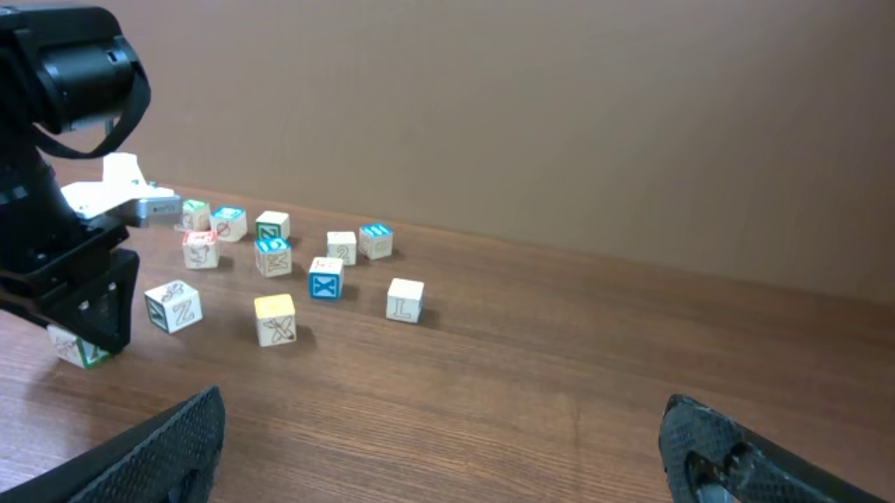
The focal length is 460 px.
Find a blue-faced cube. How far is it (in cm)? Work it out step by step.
Pixel: (325, 273)
Edge pixels: (324, 298), (327, 257)
Size in pixels = sqrt((327 - 324)^2 + (298 - 257)^2) = 41 px
Physical size: about 4.0 cm
Depth = focal length * physical size / size in pixels = 460 * 4.0 / 41 = 44.9 cm
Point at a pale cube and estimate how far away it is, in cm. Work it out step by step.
Pixel: (172, 299)
Edge pixels: (148, 316), (199, 297)
Size in pixels = sqrt((199 - 148)^2 + (316 - 297)^2) = 54 px
Physical size: about 4.3 cm
Depth = focal length * physical size / size in pixels = 460 * 4.3 / 54 = 36.6 cm
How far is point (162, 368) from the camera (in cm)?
33.9
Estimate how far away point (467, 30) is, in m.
0.531
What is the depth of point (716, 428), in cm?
7.7
